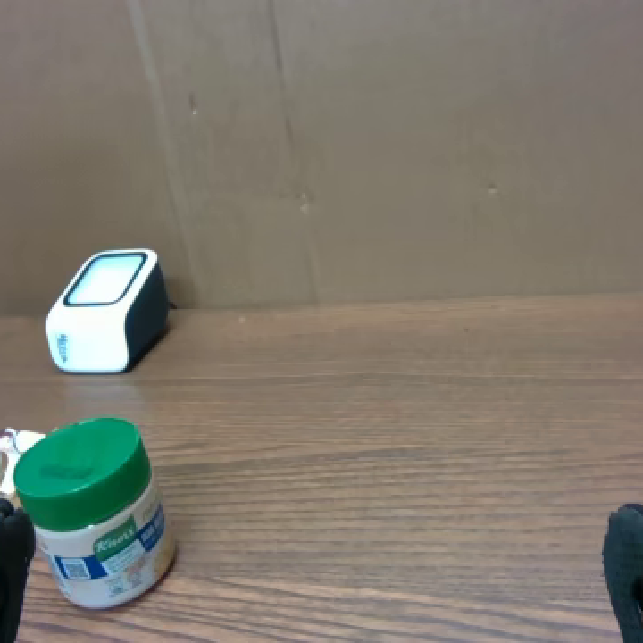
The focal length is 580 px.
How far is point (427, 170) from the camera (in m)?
0.580
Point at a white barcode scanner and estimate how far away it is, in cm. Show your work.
Pixel: (106, 324)
Edge pixels: (50, 310), (167, 310)
Span in the image = 167 - 50 = 117 px
True span ≈ 11.5 cm
Depth = focal length · true span / span in the image = 580 · 11.5 / 117 = 57.0 cm
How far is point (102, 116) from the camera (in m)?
0.629
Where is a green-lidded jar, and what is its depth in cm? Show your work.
Pixel: (81, 475)
Edge pixels: (66, 427), (124, 600)
Span in the image = √((124 - 66)² + (600 - 427)²) = 182 px
True span ≈ 9.9 cm
Depth = focal length · true span / span in the image = 580 · 9.9 / 182 = 31.5 cm
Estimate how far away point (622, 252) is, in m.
0.573
